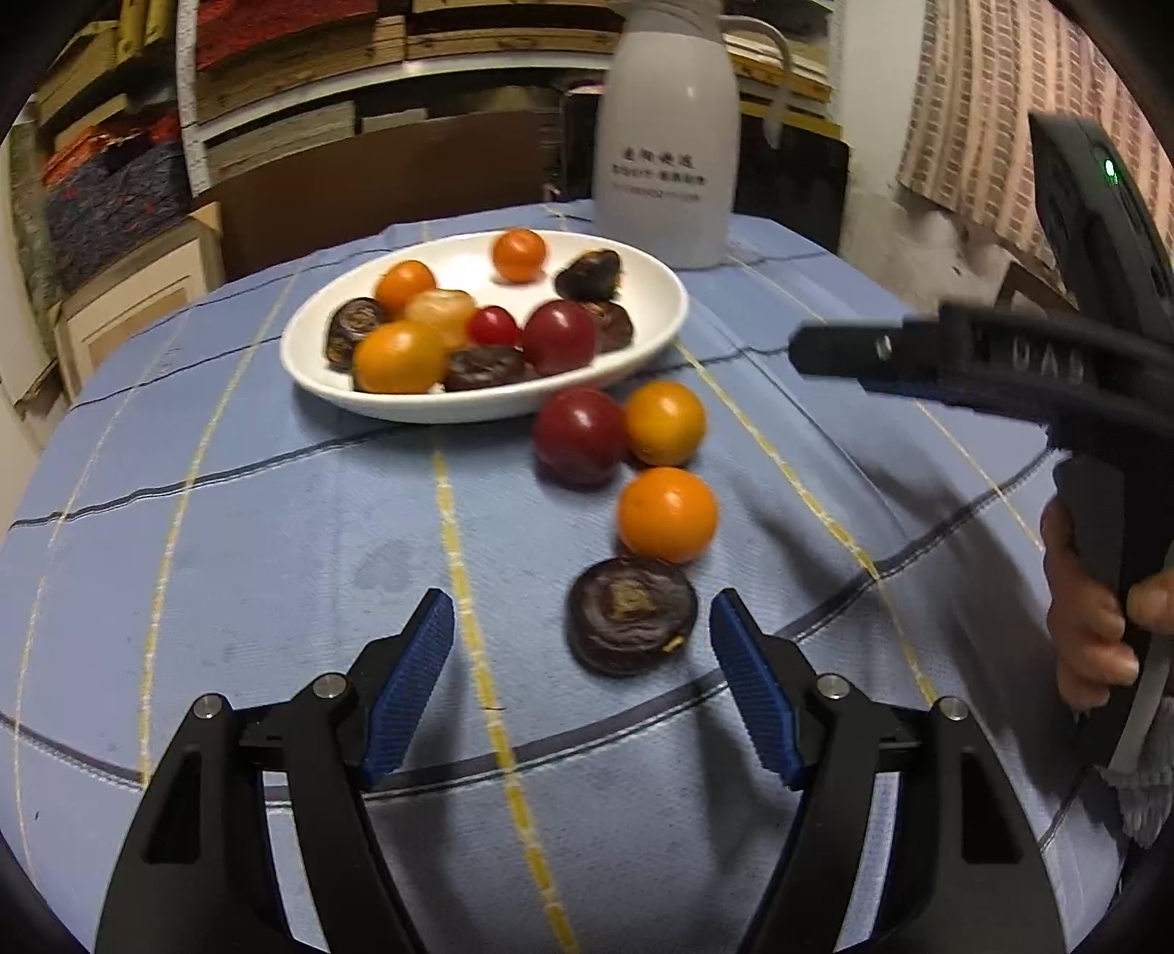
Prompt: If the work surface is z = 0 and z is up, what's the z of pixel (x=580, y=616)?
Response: 0.018 meters.

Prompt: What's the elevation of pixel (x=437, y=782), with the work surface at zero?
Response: 0.000 meters.

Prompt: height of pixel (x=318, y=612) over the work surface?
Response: 0.000 meters.

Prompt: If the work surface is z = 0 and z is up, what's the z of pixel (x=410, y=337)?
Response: 0.053 meters.

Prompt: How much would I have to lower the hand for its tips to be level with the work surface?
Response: 0.024 meters.

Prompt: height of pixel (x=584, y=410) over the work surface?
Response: 0.034 meters.

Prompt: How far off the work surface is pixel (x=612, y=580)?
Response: 0.020 meters.

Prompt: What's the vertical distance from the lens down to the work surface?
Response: 0.144 meters.

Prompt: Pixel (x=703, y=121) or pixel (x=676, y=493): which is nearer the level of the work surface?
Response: Pixel (x=676, y=493).

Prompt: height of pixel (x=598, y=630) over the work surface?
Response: 0.019 meters.

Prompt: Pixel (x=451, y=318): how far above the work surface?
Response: 0.031 meters.

